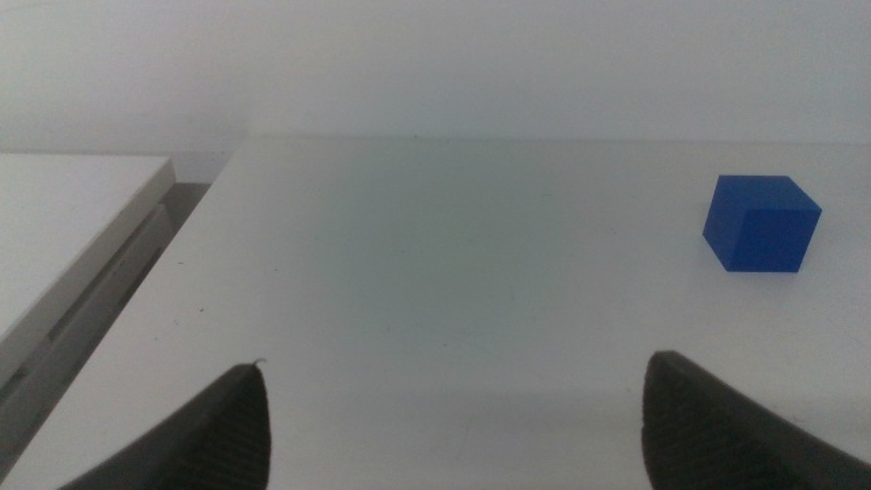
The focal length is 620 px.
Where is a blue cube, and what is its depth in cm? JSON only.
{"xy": [764, 215], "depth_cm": 40.1}
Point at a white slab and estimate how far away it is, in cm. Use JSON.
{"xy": [455, 281], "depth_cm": 41.5}
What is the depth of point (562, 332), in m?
0.372
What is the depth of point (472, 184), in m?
0.537
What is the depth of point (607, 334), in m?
0.372
